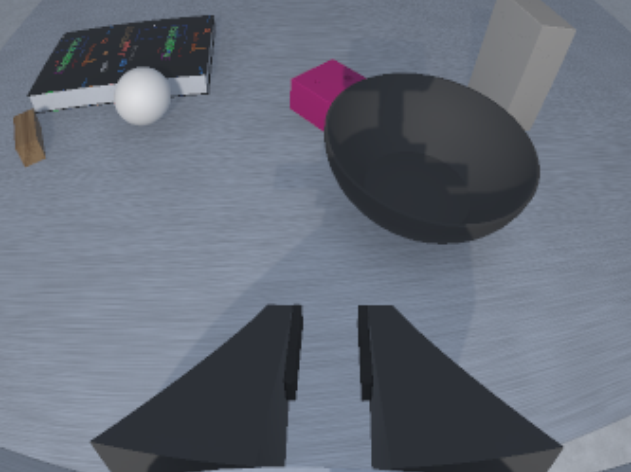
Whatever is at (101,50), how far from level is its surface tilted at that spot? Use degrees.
Approx. 0 deg

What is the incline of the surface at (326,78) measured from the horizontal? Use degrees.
Approx. 0 deg

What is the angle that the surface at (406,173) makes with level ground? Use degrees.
Approx. 0 deg

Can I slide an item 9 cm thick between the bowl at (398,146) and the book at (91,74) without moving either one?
Yes

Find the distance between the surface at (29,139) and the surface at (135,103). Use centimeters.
Approx. 11 cm

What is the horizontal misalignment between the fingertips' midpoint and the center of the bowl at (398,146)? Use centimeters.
Approx. 22 cm

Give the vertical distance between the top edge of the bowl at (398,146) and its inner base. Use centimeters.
Approx. 6 cm

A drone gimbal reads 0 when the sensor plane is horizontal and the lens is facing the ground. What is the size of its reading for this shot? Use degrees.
Approx. 35 deg

